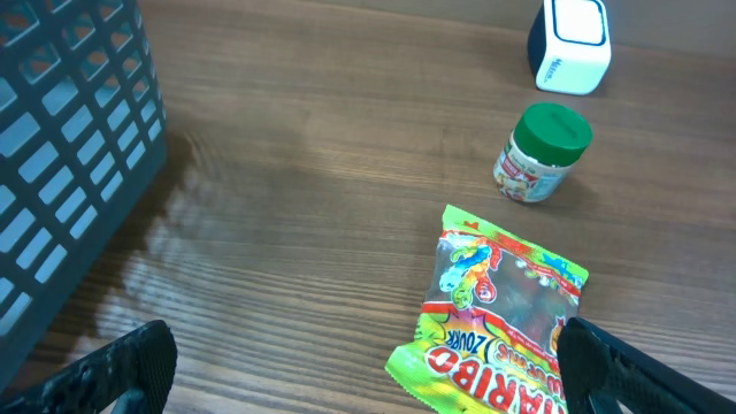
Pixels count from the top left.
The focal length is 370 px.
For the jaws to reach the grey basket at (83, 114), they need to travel 19.5 centimetres left, 1.8 centimetres up and 18.3 centimetres forward.
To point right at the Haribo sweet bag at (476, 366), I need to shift 7.5 centimetres right and 14.0 centimetres down.
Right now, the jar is 30.9 centimetres from the gripper tips.
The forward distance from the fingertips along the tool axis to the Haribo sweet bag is 11.2 centimetres.
